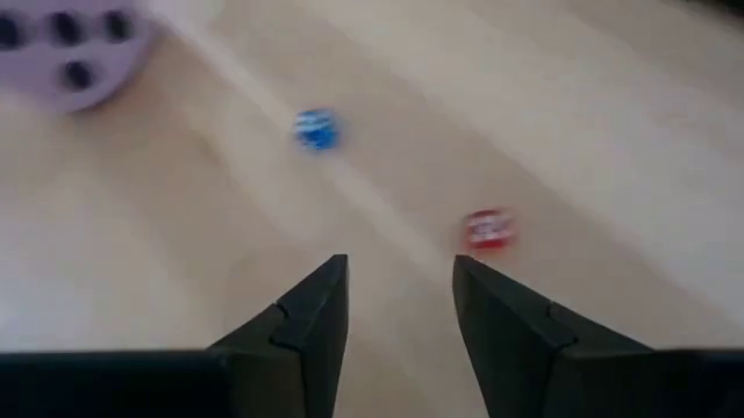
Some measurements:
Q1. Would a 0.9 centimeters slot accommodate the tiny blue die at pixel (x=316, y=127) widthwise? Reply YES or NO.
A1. NO

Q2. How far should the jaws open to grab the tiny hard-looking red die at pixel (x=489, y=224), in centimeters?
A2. It measures about 2.0 centimeters.

